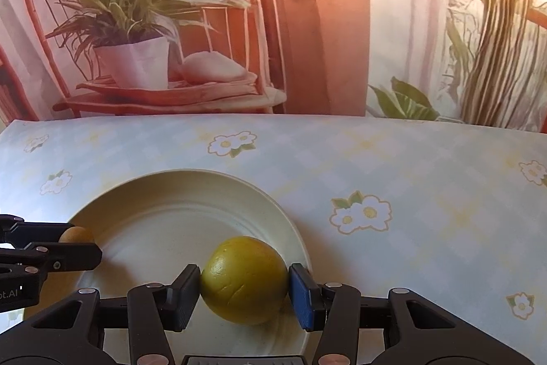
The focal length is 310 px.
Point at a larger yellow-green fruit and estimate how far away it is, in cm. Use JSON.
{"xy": [244, 278], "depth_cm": 12.0}
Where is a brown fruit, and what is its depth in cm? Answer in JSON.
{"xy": [73, 234], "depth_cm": 18.2}
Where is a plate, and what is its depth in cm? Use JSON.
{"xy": [159, 216], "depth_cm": 23.1}
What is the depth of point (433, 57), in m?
0.301
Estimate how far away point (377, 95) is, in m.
0.375
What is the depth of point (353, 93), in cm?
38.5
